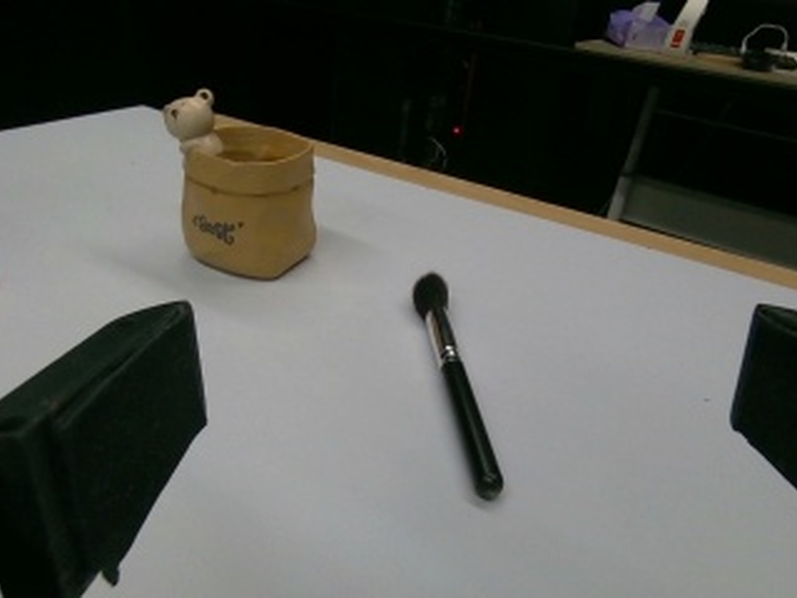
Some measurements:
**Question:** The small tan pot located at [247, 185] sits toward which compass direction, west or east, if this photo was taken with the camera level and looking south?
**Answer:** east

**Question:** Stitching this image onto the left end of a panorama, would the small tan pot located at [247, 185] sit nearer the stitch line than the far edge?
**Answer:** no

